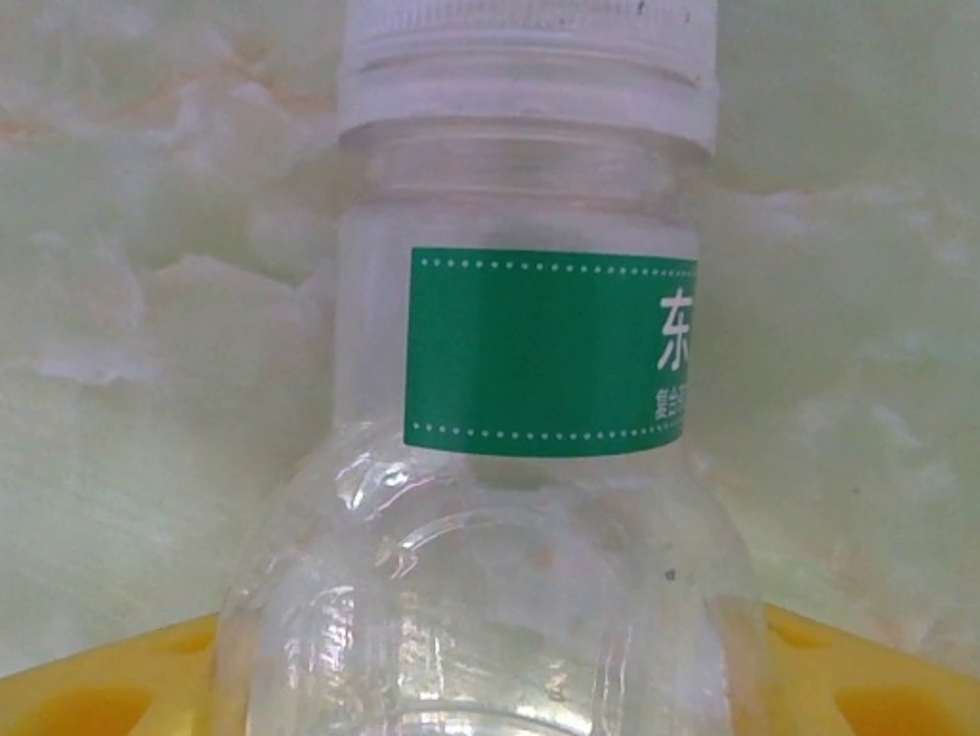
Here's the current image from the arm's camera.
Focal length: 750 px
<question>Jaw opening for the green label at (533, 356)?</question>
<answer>Somewhere near 2 centimeters.</answer>
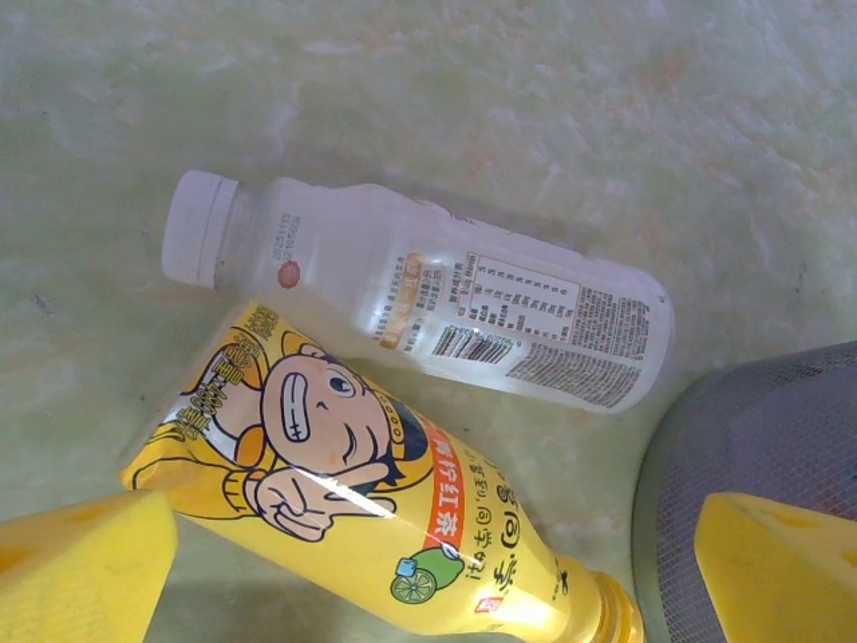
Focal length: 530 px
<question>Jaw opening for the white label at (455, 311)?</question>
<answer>Somewhere near 4 centimeters.</answer>
